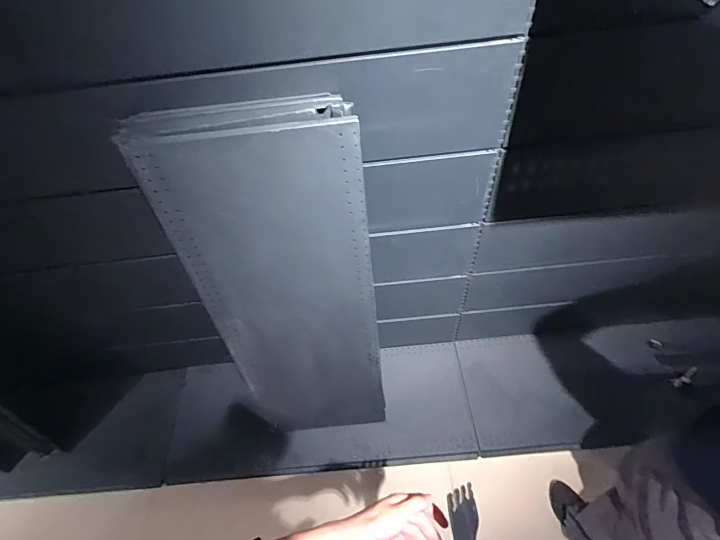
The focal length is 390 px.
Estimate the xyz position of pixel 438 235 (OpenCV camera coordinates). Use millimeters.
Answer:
(232, -103, 1143)

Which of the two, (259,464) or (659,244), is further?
(259,464)

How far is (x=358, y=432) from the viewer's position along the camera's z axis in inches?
58.22

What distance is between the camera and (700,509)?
0.822m

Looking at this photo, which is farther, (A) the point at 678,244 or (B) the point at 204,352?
(B) the point at 204,352

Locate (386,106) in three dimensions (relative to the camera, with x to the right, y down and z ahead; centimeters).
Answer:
(6.0, -37.5, 88.9)

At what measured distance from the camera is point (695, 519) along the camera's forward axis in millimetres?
844

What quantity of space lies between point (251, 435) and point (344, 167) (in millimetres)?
1233

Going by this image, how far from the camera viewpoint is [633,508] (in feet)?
3.427

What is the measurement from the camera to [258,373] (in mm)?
1348

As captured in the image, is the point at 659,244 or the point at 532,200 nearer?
the point at 532,200

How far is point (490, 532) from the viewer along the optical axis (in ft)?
5.265

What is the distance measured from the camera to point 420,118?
0.912 metres

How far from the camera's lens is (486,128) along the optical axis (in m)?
0.912

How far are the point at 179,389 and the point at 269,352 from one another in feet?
2.252

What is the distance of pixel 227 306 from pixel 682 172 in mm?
1454

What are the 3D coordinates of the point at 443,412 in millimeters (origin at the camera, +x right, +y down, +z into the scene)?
(334, 572, 1552)

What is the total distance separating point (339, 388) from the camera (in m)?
1.389

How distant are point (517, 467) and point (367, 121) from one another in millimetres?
1473

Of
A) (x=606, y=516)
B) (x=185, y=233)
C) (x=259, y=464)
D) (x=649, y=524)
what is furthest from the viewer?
(x=259, y=464)

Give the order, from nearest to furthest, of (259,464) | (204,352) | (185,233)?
1. (185,233)
2. (259,464)
3. (204,352)

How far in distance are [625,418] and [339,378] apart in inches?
48.74

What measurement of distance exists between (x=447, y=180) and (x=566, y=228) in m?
0.553
